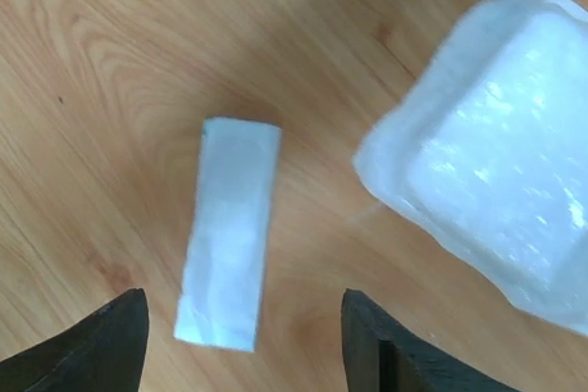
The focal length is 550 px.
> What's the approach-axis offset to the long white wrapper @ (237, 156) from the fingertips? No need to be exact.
0.08 meters
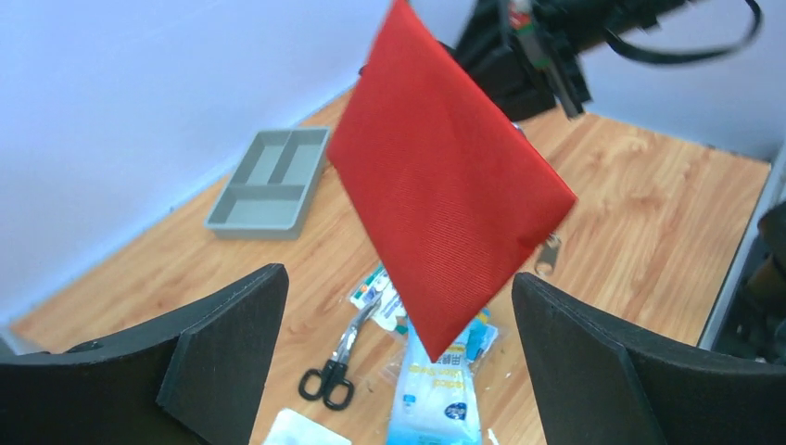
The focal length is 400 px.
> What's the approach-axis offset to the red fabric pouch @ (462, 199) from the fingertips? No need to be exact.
0.06 meters
